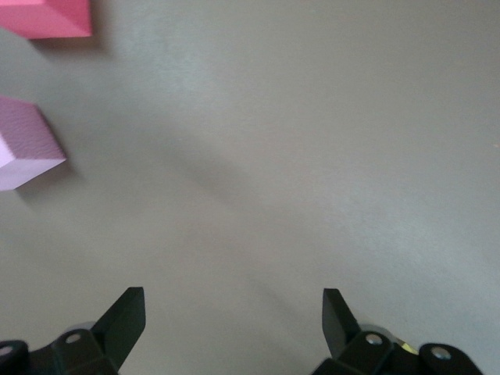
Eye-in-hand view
The TCP must translate sideways to align with the pale pink-looking block at (32, 19), by 162 mm left.
In the wrist camera image, pointing straight at the purple block at (30, 151) requires the gripper to move up.
The left-right offset of the purple block at (30, 151) with respect to the end effector is 172 mm left.
To be level with the pale pink-looking block at (32, 19), the gripper must still advance 88 mm.
In the gripper's frame, the pale pink-looking block at (32, 19) sits relative to its pointing line, up or down, at 190 mm up.
Counting only the direction the gripper points, the purple block at (30, 151) is ahead of the jaw tips by 90 mm.
